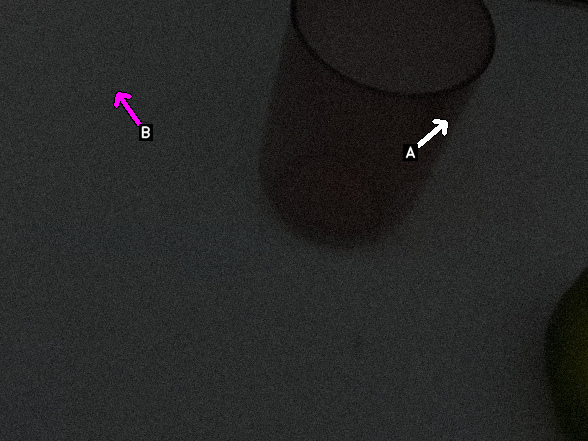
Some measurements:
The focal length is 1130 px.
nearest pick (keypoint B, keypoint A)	keypoint A
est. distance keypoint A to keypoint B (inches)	5.9
